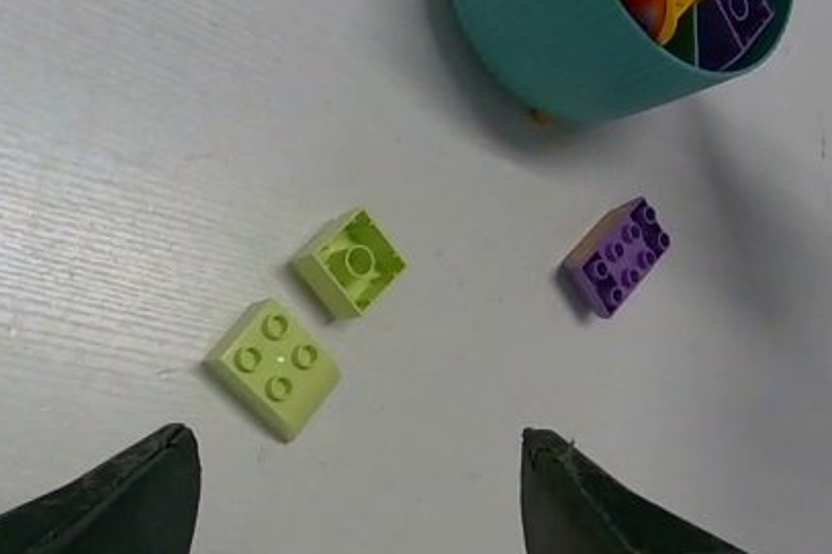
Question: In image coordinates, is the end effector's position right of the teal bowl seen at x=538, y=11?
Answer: no

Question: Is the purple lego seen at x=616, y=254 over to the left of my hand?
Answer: no

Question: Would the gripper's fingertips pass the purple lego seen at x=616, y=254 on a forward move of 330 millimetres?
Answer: yes

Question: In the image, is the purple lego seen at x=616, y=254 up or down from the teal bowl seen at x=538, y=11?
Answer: down

